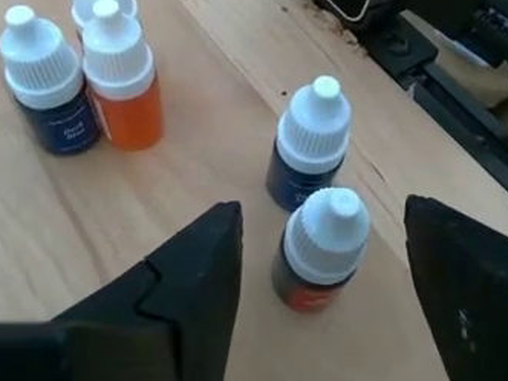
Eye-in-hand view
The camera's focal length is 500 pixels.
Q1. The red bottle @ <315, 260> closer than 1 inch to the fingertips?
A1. yes

